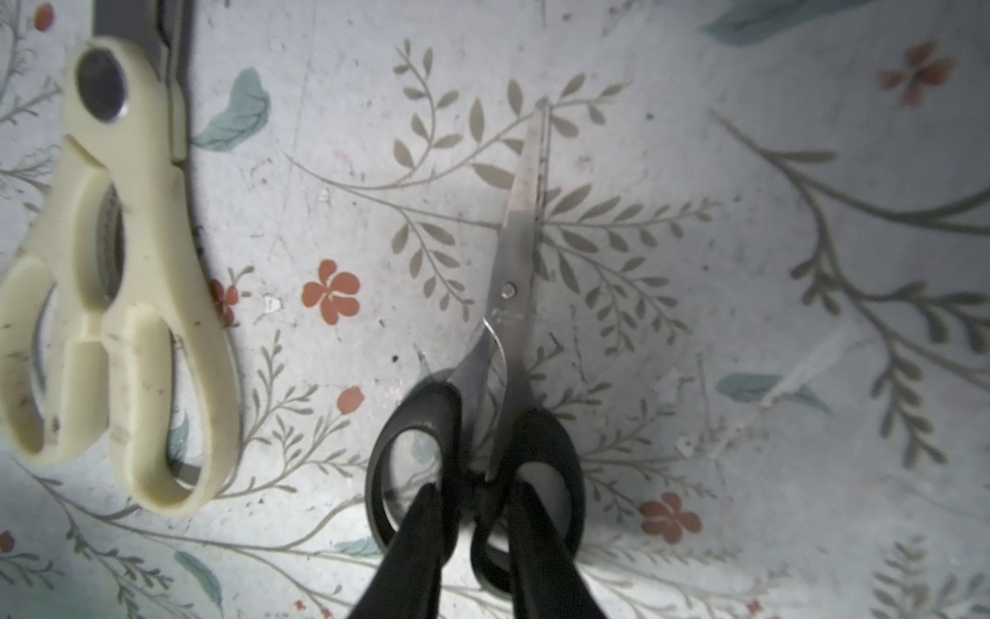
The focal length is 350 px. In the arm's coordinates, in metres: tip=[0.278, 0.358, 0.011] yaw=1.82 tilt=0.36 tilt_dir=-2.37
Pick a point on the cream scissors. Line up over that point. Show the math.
Cream scissors: at (123, 301)
Spot straight below the gripper: (499, 505)
Offset right in the picture ≈ -0.100 m
Offset up in the picture ≈ 0.051 m
Picture right, in the arm's axes = (cos(yaw), sin(yaw)) = (cos(1.82), sin(1.82)) = (-0.247, 0.969)
Picture up, in the arm's axes = (-sin(yaw), cos(yaw)) = (-0.969, -0.247)
Move = offset right × picture right + offset up × picture up = -0.100 × (-0.247, 0.969) + 0.051 × (-0.969, -0.247) = (-0.025, -0.109) m
Target = tip + move = (0.278, 0.358) + (-0.025, -0.109) = (0.253, 0.249) m
Length of the move = √((-0.025)² + (-0.109)²) = 0.112 m
Lined up before moving (within 0.02 m)? 0.112 ≥ 0.02, so no
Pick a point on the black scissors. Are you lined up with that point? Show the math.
Black scissors: at (513, 253)
Spot straight below the gripper: (499, 505)
Offset right in the picture ≈ 0.003 m
Offset up in the picture ≈ 0.063 m
Picture right, in the arm's axes = (cos(yaw), sin(yaw)) = (cos(1.82), sin(1.82)) = (-0.247, 0.969)
Picture up, in the arm's axes = (-sin(yaw), cos(yaw)) = (-0.969, -0.247)
Move = offset right × picture right + offset up × picture up = 0.003 × (-0.247, 0.969) + 0.063 × (-0.969, -0.247) = (-0.062, -0.013) m
Target = tip + move = (0.278, 0.358) + (-0.062, -0.013) = (0.216, 0.345) m
Length of the move = √((-0.062)² + (-0.013)²) = 0.063 m
Lined up (within 0.02 m)? 0.063 ≥ 0.02, so no
